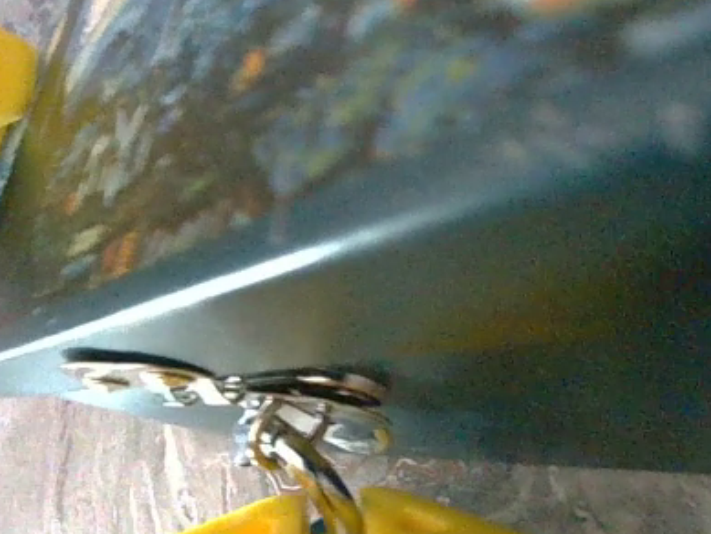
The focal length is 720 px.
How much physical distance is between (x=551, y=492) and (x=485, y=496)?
12 mm

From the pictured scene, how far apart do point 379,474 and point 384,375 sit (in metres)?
0.071

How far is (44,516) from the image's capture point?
0.269m

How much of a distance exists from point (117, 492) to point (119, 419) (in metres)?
0.028

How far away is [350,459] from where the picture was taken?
14.1cm

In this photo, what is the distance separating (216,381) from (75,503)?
0.664ft

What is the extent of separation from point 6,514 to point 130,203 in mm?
307

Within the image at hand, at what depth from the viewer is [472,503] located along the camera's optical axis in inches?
4.50

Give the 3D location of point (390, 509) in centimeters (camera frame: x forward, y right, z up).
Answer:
(8.4, 0.4, -2.8)

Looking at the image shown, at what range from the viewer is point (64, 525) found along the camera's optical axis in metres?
0.251

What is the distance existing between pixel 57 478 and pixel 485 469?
21.6 centimetres

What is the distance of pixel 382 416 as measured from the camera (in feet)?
0.280

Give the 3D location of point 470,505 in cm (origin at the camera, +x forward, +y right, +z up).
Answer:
(11.5, 1.8, -3.8)

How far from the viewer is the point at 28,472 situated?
1.004ft

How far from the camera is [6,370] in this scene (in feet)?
0.298

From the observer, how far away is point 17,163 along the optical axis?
0.123m

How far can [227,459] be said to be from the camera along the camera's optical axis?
17.8 centimetres

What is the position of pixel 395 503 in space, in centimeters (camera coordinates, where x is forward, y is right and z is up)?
(8.5, 0.5, -2.8)
